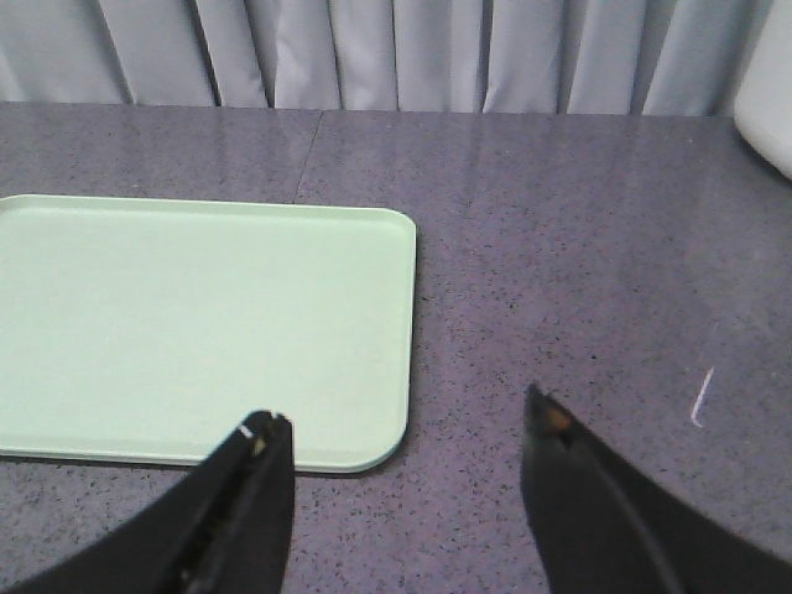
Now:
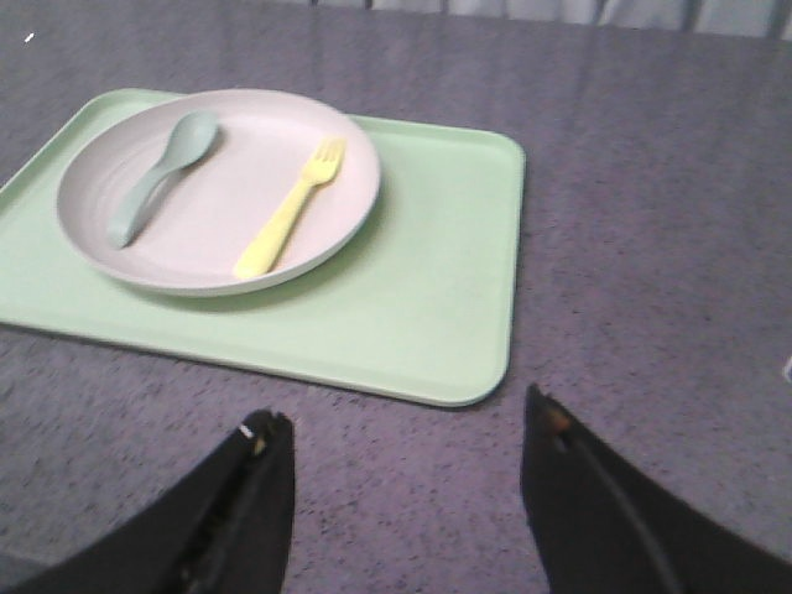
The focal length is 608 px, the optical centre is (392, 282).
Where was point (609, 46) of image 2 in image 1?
[490, 129]
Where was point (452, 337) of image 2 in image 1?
[353, 402]
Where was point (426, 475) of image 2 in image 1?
[329, 545]
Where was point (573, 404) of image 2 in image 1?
[475, 454]
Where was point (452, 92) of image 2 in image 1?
[348, 176]
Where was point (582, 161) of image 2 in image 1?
[471, 229]
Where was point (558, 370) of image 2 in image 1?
[459, 423]
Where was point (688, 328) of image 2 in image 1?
[578, 370]
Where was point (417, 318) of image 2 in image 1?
[318, 387]
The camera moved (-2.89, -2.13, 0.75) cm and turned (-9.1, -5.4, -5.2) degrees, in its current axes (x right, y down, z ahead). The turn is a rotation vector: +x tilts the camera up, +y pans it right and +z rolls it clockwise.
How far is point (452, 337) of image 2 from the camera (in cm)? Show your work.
Same point in image 1: (353, 402)
Lens distortion: small
With the camera's turn undone = (353, 402) rotated by (9.1, 5.4, 5.2) degrees = (404, 302)
Disparity in x = 404 - 452 = -48 px
Pixels from centre = 404 - 392 = 12 px
Depth = (focal length × move right - pixels from centre × move ahead) / disparity = (608 × (-2.89) - 12 × 0.75) / (-48) = (-1757.12 - 9) / (-48) = -1766.12 / (-48) = 36.8 cm
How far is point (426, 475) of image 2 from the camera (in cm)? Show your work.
Same point in image 1: (329, 545)
Lens distortion: small
With the camera's turn undone = (329, 545) rotated by (9.1, 5.4, 5.2) degrees = (370, 432)
Disparity in x = 370 - 426 = -56 px
Pixels from centre = 370 - 392 = -22 px
Depth = (focal length × move right - pixels from centre × move ahead) / disparity = (608 × (-2.89) - (-22) × 0.75) / (-56) = (-1757.12 - (-16.5)) / (-56) = -1740.62 / (-56) = 31.1 cm
